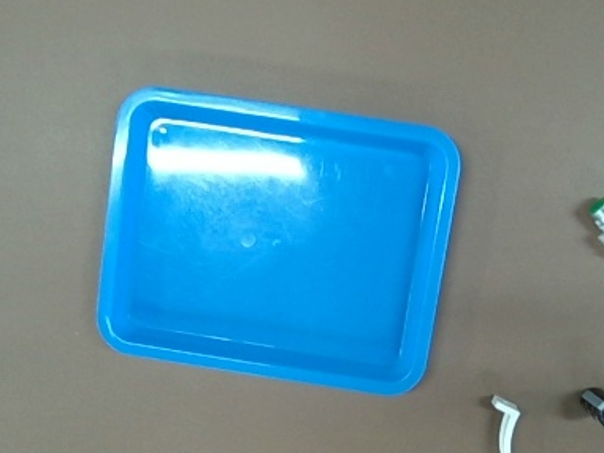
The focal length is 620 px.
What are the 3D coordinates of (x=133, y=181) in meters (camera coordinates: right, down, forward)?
(-0.166, -0.043, 0.626)

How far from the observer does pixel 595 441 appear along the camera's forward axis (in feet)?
1.99

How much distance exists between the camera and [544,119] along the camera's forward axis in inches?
23.86

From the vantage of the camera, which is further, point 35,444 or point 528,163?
point 35,444

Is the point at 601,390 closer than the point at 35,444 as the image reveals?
Yes

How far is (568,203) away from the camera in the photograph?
60.5cm

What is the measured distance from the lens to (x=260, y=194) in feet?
2.07

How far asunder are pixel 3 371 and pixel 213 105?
36.2cm

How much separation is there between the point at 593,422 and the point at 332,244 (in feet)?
1.08

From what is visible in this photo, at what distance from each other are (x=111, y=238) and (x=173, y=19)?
22.5cm

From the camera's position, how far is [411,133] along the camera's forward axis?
591 millimetres

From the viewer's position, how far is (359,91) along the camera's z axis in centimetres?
62.1

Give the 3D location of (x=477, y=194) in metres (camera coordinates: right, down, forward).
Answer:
(0.176, -0.032, 0.612)

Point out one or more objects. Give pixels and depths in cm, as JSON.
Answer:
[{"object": "blue tray", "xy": [278, 263], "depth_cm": 63.0}]

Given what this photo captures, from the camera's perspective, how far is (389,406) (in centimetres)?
62.3

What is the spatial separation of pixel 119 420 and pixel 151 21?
41.2 cm

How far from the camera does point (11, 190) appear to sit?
65.3cm
